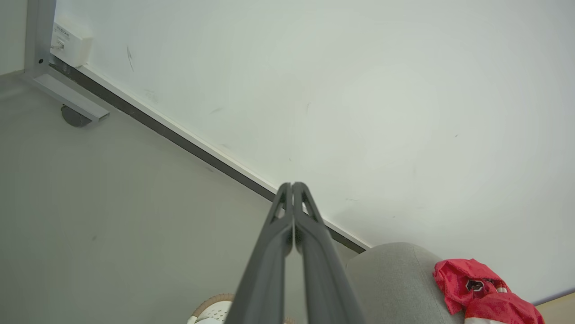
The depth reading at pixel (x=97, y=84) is 61.6 cm.
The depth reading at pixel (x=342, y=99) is 61.7 cm.
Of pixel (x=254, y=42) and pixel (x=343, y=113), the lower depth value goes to pixel (x=254, y=42).
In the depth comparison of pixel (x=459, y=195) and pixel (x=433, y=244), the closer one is pixel (x=459, y=195).
